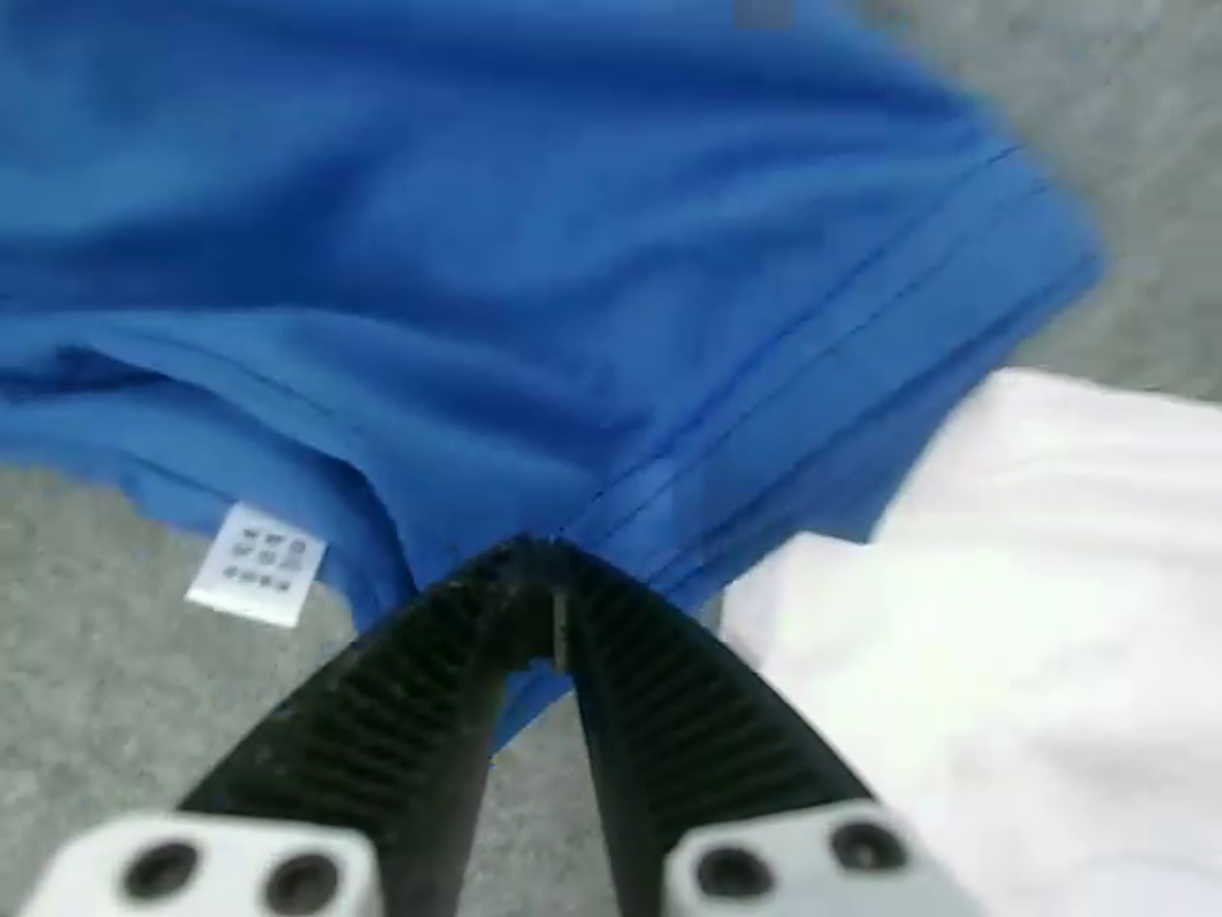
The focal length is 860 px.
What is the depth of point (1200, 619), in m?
0.189
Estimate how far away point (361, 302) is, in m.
0.165
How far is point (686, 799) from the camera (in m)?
0.086
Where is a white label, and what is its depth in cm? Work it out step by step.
Position in the image: (256, 574)
Opposite edges: (210, 550), (308, 588)
Apparent span = sqrt((308 - 210)^2 + (588 - 550)^2) = 105 px
True span ≈ 2.2 cm
Depth = focal length * true span / apparent span = 860 * 2.2 / 105 = 18.0 cm
